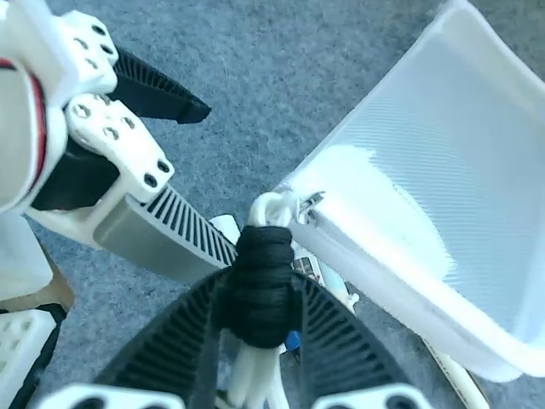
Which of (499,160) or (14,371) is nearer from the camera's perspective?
(14,371)

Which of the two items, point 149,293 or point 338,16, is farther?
point 338,16

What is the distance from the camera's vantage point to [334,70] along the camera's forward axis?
27.5cm

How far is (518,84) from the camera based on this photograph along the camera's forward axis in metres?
0.26

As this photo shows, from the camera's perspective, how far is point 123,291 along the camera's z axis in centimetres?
21.3

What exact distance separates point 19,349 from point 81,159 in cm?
13.4

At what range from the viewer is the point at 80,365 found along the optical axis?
0.20 metres

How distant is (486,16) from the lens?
0.992 feet

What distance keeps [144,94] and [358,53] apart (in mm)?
176

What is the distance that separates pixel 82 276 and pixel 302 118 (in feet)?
0.54

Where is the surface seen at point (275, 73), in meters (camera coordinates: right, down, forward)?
(-0.005, -0.093, 0.272)

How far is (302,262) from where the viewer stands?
20.8 cm

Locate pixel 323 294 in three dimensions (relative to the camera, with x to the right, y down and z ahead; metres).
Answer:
(0.011, 0.025, 0.107)

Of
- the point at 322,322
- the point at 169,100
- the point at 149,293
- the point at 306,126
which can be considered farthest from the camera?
the point at 306,126

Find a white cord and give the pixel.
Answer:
[271,205]

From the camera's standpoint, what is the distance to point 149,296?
21.3cm

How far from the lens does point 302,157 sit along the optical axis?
24.8cm

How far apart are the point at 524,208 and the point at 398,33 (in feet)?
0.51
